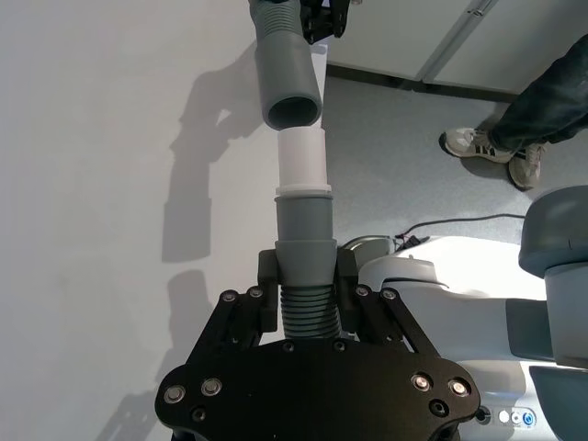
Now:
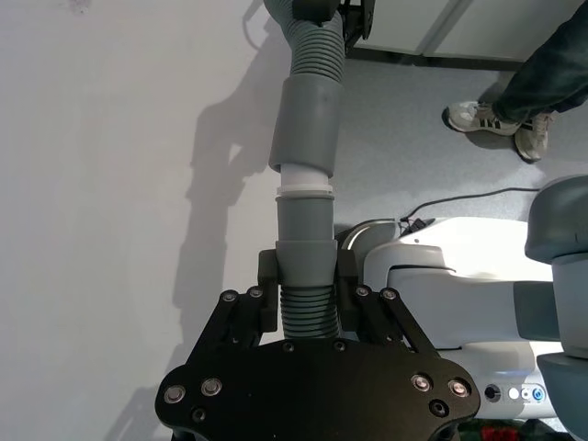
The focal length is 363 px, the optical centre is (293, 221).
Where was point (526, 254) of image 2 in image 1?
[520, 264]
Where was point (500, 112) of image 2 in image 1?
[495, 140]
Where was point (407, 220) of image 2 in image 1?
[402, 236]
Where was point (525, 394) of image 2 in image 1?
[515, 418]
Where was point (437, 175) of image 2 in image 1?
[433, 197]
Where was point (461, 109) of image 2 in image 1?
[458, 135]
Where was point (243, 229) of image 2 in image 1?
[245, 206]
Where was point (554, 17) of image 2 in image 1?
[547, 54]
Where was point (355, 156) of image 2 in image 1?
[352, 173]
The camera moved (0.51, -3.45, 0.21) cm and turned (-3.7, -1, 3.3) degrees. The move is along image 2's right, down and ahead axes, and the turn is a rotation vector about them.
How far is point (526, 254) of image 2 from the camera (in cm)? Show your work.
Match in image 1: (520, 264)
Lens distortion: small
Without the rotation = (520, 264) rotated by (3.7, 1, -3.3) degrees = (529, 227)
Parallax in y = 227 - 254 = -27 px
Pixels from centre = 227 - 221 = 6 px
Depth = (focal length · move down - pixels from centre · move ahead) / parallax = (363 · (-3.45) - 6 · 0.21) / (-27) = (-1252.35 - 1.26) / (-27) = -1253.61 / (-27) = 46.4 cm
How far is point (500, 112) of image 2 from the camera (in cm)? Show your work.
Match in image 1: (495, 140)
Lens distortion: small
Without the rotation = (495, 140) rotated by (3.7, 1, -3.3) degrees = (501, 102)
Parallax in y = 102 - 112 = -10 px
Pixels from centre = 102 - 221 = -119 px
Depth = (focal length · move down - pixels from centre · move ahead) / parallax = (363 · (-3.45) - (-119) · 0.21) / (-10) = (-1252.35 - (-24.99)) / (-10) = -1227.36 / (-10) = 122.7 cm
